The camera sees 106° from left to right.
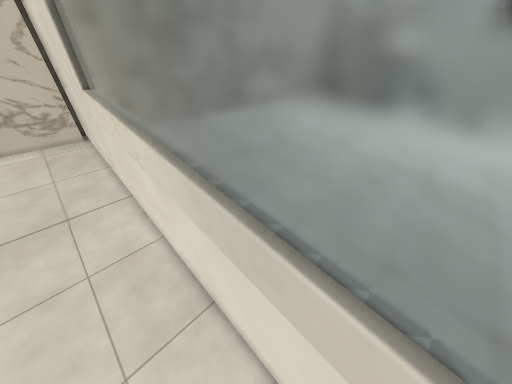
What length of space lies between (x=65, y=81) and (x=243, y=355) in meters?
1.414

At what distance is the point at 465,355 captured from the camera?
98mm

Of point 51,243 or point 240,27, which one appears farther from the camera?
point 51,243

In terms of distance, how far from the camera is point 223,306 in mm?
520

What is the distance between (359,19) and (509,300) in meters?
0.127

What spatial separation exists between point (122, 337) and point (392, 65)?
70.4 centimetres

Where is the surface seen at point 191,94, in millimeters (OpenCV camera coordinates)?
(-60, -90, 178)

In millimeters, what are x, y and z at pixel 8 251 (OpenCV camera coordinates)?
(-821, 197, 638)

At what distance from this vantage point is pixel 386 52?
7.4cm

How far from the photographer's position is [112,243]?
69.2 cm

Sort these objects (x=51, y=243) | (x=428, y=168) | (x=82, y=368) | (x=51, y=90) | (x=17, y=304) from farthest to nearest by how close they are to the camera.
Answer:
(x=51, y=90), (x=51, y=243), (x=17, y=304), (x=82, y=368), (x=428, y=168)

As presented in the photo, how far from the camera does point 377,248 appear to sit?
0.109m

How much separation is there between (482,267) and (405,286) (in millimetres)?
36

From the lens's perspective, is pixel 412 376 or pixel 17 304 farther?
pixel 17 304

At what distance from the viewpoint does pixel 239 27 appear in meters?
0.114

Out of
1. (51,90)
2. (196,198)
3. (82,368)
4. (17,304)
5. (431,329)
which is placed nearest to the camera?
(431,329)

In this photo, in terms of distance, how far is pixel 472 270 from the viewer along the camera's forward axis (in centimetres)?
8.2

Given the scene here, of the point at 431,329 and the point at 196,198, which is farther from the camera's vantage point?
the point at 196,198

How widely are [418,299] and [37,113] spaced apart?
168.7cm

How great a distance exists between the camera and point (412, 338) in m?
0.116

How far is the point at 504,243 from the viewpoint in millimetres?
72

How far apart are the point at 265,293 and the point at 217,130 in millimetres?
168

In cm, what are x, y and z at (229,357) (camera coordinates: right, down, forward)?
(-6.5, 40.7, 47.3)
